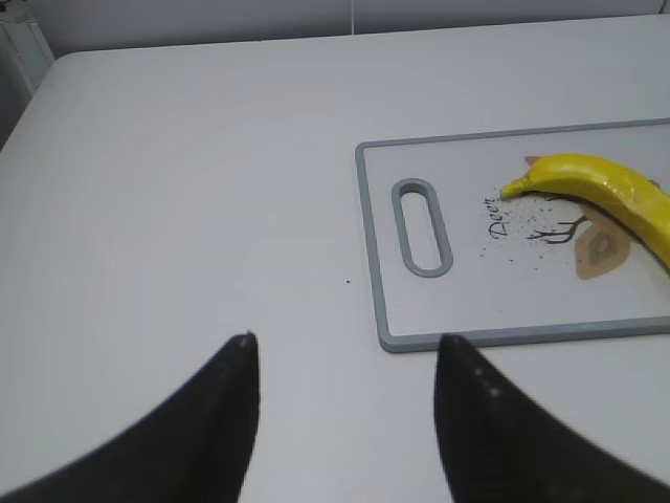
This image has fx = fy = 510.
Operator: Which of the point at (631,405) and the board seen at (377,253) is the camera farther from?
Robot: board seen at (377,253)
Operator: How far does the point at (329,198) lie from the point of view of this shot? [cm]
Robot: 46.6
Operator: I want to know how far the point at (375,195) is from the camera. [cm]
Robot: 45.7
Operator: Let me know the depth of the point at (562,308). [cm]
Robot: 37.4
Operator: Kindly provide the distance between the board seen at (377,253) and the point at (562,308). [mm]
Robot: 143
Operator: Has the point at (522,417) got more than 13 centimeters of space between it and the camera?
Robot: No.
